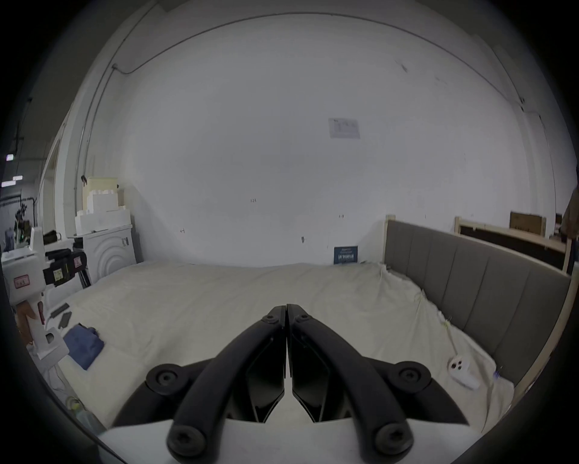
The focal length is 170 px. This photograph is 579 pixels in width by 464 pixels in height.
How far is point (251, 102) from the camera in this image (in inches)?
41.15

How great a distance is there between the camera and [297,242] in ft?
3.924

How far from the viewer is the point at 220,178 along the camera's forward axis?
1155 millimetres

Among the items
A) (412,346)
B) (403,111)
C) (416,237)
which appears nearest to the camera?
(412,346)

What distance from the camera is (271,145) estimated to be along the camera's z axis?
110.0 centimetres

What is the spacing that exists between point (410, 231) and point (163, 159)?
1887 millimetres

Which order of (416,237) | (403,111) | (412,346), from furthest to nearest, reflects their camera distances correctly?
1. (403,111)
2. (416,237)
3. (412,346)

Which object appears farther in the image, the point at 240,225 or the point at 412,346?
the point at 240,225

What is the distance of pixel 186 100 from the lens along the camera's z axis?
105.0 centimetres

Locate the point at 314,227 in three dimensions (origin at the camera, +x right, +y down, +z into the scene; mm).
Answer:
(169, -31, 1175)

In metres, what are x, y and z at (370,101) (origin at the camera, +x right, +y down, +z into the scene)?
(0.627, -1.026, 0.986)

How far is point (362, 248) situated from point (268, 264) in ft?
2.290

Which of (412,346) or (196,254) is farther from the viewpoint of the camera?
(196,254)

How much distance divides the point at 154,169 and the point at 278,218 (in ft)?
4.089

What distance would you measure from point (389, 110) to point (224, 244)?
1.687m

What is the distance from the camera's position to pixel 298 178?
112.8 centimetres

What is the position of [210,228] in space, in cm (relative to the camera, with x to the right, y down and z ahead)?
(-60.6, -2.8, 121.8)

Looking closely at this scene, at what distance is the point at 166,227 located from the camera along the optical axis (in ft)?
4.075

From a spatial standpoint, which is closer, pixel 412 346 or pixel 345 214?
pixel 412 346

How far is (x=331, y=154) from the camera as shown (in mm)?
1088

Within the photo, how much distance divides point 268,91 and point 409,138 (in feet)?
3.810

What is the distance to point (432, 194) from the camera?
1073mm

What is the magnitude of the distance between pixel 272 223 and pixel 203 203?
0.565 metres
